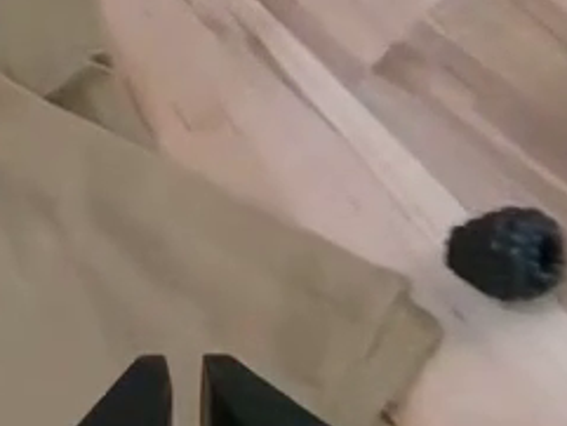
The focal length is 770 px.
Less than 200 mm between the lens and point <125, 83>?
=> no
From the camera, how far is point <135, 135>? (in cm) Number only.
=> 27.0
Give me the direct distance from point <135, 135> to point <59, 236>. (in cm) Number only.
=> 4.7
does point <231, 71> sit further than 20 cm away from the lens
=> yes
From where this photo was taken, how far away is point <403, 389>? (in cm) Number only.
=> 21.3
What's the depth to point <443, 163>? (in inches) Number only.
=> 9.0
